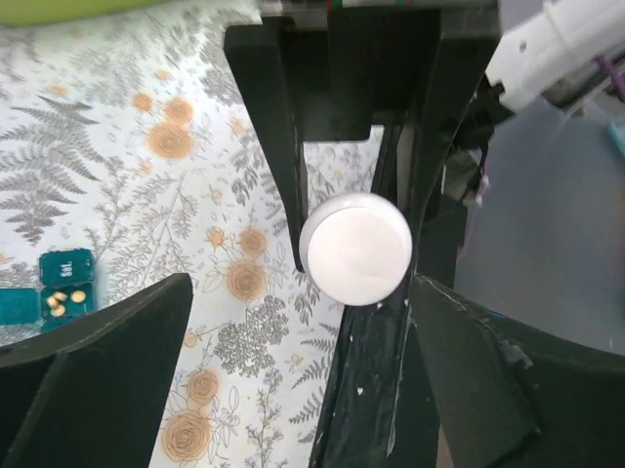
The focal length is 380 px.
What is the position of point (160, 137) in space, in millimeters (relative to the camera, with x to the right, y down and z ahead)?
(-154, -107, 408)

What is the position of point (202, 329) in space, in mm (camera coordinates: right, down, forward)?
(-95, 86, 357)

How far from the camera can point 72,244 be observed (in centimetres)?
34.6

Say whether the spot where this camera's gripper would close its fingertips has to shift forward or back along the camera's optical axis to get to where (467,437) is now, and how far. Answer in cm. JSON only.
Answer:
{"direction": "back", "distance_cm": 4.9}

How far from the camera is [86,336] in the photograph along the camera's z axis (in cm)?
8.4

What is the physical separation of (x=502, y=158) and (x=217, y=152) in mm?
424

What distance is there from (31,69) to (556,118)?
76.2 centimetres

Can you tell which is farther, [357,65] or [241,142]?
[241,142]

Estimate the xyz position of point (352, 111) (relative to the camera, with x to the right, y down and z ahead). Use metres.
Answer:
(0.024, -0.064, 0.196)

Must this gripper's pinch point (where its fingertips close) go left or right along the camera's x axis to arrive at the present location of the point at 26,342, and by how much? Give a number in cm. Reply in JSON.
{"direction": "left", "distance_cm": 5.7}

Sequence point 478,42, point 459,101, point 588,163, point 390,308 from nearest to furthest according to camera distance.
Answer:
point 478,42 → point 459,101 → point 390,308 → point 588,163

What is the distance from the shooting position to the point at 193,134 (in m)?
0.422

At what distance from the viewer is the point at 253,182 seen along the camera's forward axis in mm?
425

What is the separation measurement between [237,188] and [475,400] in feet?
1.163

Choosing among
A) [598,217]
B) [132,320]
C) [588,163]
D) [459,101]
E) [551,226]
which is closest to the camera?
[132,320]

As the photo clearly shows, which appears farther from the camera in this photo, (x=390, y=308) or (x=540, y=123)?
(x=540, y=123)

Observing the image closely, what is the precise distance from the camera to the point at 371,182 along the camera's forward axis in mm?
477

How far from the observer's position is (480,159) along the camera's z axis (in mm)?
522

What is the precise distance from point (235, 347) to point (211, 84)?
0.303m

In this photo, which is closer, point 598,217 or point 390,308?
point 390,308

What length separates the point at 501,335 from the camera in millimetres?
86

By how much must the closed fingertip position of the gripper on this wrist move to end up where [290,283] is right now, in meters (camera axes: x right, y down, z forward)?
(-0.014, 0.030, 0.250)

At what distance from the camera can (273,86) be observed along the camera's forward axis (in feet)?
0.500

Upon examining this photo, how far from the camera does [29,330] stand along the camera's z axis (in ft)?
1.026

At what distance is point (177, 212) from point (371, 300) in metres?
0.287

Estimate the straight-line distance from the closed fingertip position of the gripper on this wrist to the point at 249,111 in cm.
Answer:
7.6

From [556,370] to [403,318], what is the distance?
37.5cm
